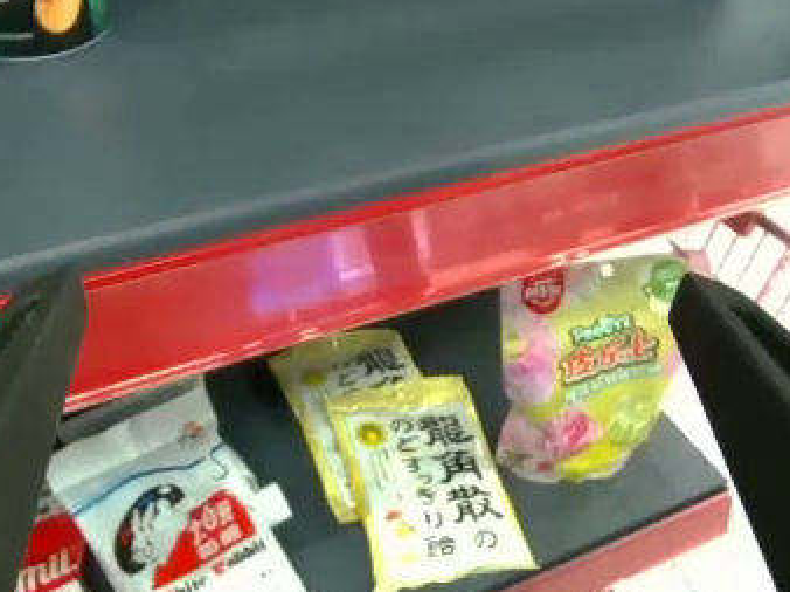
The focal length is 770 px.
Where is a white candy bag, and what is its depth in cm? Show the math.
Pixel: (164, 497)
Edge pixels: (112, 585), (284, 506)
Size in pixels = √((284 - 112)² + (585 - 506)²) = 189 px
Real size ≈ 14.2 cm
Depth = focal length × real size / size in pixels = 770 × 14.2 / 189 = 57.9 cm
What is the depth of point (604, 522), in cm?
64.2
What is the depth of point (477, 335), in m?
0.78
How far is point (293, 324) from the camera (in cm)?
26.2
